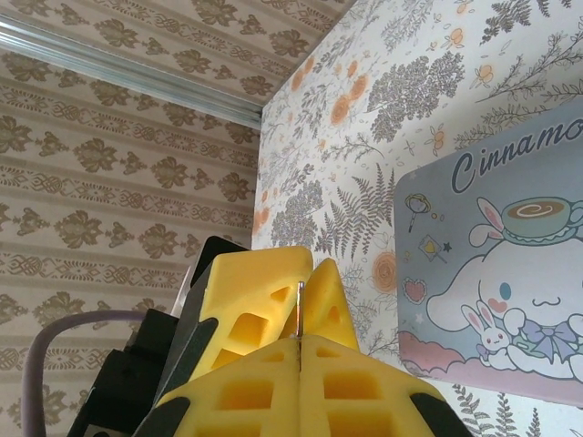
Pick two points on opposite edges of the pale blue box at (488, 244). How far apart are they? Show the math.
Physical size ≈ 12.8 cm
Opposite edges: (488, 138), (488, 389)
Size in pixels = 389 - 138 = 251 px
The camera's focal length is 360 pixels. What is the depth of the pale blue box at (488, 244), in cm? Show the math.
Depth = focal length × physical size / size in pixels = 360 × 12.8 / 251 = 18.4 cm
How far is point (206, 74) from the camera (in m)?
0.72
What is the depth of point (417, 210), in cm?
22.8
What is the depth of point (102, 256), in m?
0.62
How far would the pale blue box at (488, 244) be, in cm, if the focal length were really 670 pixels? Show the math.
Depth = focal length × physical size / size in pixels = 670 × 12.8 / 251 = 34.2 cm
